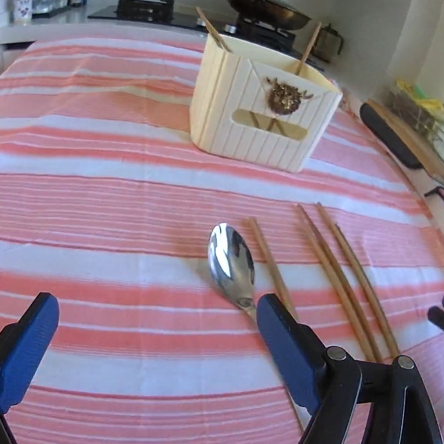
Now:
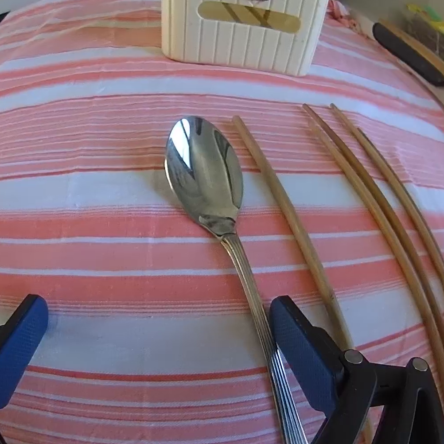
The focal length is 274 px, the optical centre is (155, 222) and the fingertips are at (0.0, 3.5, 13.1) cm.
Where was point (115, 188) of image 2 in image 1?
[172, 270]
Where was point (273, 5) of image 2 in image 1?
[290, 118]
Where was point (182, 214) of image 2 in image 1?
[217, 292]
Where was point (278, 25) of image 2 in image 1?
[290, 133]
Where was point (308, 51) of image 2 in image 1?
[308, 153]
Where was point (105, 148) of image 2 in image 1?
[160, 234]
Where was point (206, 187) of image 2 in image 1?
[235, 275]
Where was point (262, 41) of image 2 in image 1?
[274, 145]
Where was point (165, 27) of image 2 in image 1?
[198, 119]
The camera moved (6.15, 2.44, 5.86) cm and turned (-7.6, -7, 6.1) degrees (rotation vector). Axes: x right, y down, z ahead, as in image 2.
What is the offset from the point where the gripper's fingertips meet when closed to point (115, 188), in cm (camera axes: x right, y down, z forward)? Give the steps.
Same point in image 1: (172, 270)
Lens distortion: small
Corrected for the turn = (172, 270) rotated by (7.6, 7, -6.1) degrees = (209, 230)
Parallax in x = 209 − 115 = 94 px
Pixels from centre = 209 − 155 = 54 px
Depth = (focal length × move right − pixels from centre × move ahead) ÷ parallax = (274 × 6.15 − 54 × 5.86) ÷ 94 = (1685.1 − 316.44) ÷ 94 = 1368.66 ÷ 94 = 14.6 cm
Right of the camera = (x − centre x) × depth ÷ focal length = (115 − 155) × 14.6 ÷ 274 = -2.1 cm
Down from the camera = (y − centre y) × depth ÷ focal length = (188 − 222) × 14.6 ÷ 274 = -1.8 cm
From the fingertips = (right, down, depth) − fingertips = (-2.1, -1.8, 14.6) − (0.0, 3.5, 13.1) = (-2.1, -5.3, 1.5) cm
Is that point where the fingertips would close? no
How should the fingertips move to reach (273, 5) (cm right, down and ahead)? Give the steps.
Same point in image 1: (290, 118)
Lens distortion: too large to triangulate
Estimated depth ≈ 16.4 cm
Right of the camera ≈ 10.1 cm
Down from the camera ≈ -18.7 cm
From the fingertips = (right, down, depth) − fingertips = (10.1, -18.7, 16.4) − (0.0, 3.5, 13.1) = (10.1, -22.2, 3.3) cm
Is that point where the fingertips would close? no
